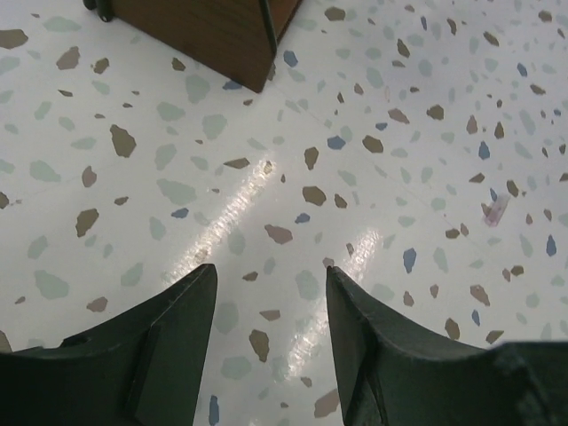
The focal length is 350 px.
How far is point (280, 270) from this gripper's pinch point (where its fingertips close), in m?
0.091

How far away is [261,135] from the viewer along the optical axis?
261mm

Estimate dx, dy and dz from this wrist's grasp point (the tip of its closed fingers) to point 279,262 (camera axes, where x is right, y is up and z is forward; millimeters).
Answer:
(1, -8, 91)

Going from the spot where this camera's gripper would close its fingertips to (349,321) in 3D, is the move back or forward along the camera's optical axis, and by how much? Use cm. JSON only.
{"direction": "back", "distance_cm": 5.1}

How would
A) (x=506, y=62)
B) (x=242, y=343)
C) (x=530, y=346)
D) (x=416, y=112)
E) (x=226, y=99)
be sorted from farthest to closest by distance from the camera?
(x=506, y=62), (x=416, y=112), (x=226, y=99), (x=242, y=343), (x=530, y=346)

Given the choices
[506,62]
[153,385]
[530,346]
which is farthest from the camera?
[506,62]

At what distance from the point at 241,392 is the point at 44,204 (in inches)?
6.61

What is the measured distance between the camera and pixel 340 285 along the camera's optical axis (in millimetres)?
116

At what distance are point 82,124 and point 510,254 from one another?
346mm

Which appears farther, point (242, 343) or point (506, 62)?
point (506, 62)

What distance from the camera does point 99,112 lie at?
234 millimetres

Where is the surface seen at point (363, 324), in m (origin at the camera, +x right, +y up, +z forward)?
(0.018, -0.027, 0.085)

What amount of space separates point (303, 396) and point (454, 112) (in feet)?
0.899

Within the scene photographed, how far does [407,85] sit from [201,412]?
0.996 feet

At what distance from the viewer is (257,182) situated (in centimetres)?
25.0

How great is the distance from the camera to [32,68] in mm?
230

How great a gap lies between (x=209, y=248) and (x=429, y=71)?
0.854ft

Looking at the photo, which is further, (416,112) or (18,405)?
(416,112)

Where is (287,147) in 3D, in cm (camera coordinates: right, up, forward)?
(-0.2, 5.2, 26.4)

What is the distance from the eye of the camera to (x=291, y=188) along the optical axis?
256 mm

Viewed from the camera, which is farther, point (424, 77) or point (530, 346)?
point (424, 77)

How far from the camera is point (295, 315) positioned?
0.233 meters

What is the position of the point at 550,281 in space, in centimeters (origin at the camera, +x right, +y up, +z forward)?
(22.6, -5.7, 29.6)

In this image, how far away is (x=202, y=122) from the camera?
25.1cm

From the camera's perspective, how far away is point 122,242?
0.217 metres

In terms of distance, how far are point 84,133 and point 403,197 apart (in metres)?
0.237

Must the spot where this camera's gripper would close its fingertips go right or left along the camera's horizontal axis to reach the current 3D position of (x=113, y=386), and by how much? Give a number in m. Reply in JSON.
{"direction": "left", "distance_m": 0.023}
